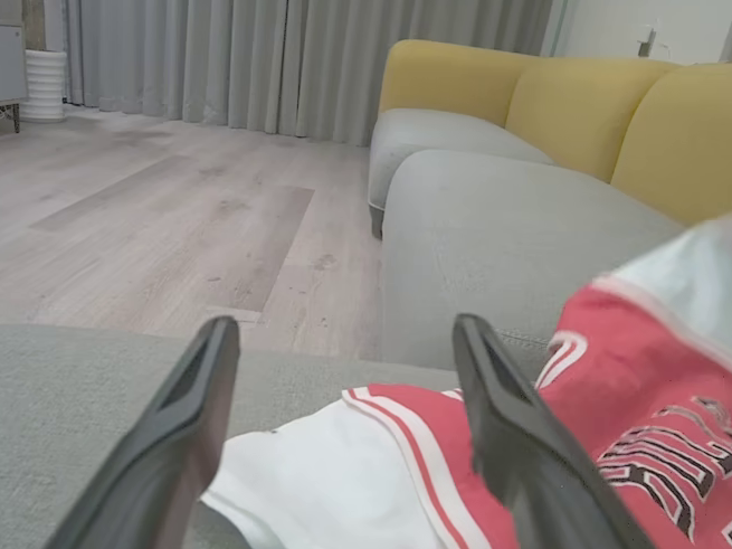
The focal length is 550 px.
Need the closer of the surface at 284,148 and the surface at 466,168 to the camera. The surface at 466,168
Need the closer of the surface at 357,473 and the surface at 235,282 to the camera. The surface at 357,473
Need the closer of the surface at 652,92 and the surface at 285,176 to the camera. The surface at 652,92
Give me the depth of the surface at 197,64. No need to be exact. 3.4 m
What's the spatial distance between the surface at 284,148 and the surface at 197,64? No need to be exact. 0.9 m
